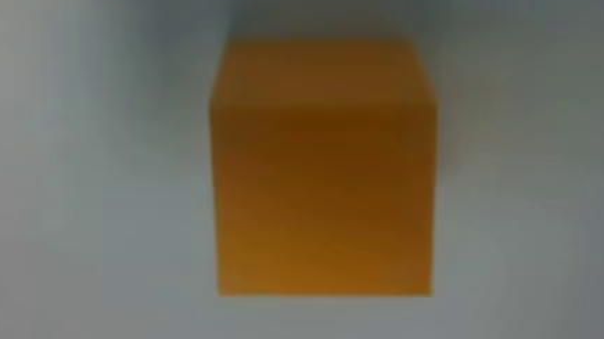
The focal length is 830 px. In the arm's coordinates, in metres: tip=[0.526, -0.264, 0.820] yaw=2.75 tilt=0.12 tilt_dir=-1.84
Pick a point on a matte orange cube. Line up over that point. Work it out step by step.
Matte orange cube: at (323, 166)
Going straight down, the gripper lands at: (305, 206)
Offset right in the picture ~ 0.004 m
Offset up in the picture ~ 0.007 m
Picture right, in the arm's axes = (cos(yaw), sin(yaw)) = (cos(2.75), sin(2.75)) = (-0.924, 0.382)
Picture up, in the arm's axes = (-sin(yaw), cos(yaw)) = (-0.382, -0.924)
Move = offset right * picture right + offset up * picture up = 0.004 * (-0.924, 0.382) + 0.007 * (-0.382, -0.924) = (-0.006, -0.005) m
Target = tip + move = (0.526, -0.264) + (-0.006, -0.005) = (0.520, -0.269) m
Distance to move = sqrt((-0.006)**2 + (-0.005)**2) = 0.008 m
Lined up already (within 0.02 m)? 0.008 < 0.02, so yes
